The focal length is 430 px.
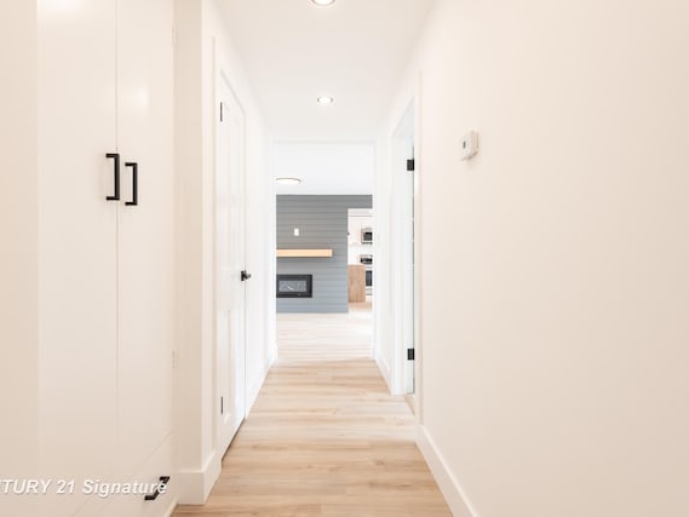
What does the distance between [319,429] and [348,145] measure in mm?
3170

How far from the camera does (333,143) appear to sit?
15.1 feet

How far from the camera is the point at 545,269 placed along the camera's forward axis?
109 cm

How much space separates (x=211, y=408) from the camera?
1.98 metres

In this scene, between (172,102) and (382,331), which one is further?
(382,331)

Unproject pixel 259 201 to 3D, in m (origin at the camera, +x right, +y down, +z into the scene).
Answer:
(-0.71, -0.47, 3.54)

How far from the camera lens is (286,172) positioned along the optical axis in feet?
20.9

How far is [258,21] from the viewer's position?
2254 millimetres

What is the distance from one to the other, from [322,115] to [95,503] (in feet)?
10.6

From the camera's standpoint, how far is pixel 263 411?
9.80 feet

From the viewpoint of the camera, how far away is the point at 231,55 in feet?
7.98

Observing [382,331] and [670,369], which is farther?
[382,331]

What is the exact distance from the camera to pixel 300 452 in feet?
7.74

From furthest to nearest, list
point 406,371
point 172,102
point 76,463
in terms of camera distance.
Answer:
point 406,371, point 172,102, point 76,463

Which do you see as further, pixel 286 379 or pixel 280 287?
pixel 280 287

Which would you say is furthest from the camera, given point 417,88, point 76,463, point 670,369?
point 417,88

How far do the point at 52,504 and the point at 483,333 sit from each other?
1.33 meters

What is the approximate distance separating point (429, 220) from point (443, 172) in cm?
34

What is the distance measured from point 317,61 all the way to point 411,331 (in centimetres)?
206

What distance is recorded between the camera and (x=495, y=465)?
4.59 feet

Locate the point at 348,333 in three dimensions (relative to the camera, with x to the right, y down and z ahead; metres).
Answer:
(0.05, 1.08, 6.16)

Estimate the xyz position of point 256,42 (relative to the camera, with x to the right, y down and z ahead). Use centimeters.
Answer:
(-52, -125, 247)

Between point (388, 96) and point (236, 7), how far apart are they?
148 cm
